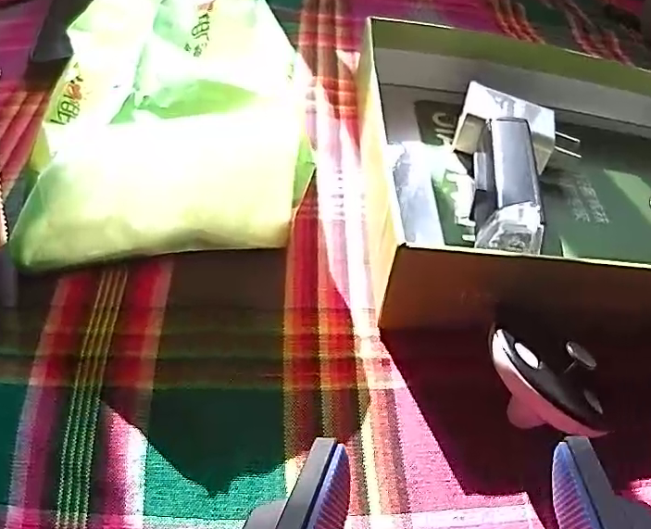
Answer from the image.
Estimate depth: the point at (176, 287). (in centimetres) About 18 cm from the camera.
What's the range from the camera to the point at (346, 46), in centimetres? Looks like 29 cm.
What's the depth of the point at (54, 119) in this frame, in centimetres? It's about 19 cm away.
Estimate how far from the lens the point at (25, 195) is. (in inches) The point at (25, 195) sits about 8 in away.
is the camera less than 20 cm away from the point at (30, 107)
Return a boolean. false
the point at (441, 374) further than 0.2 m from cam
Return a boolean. false
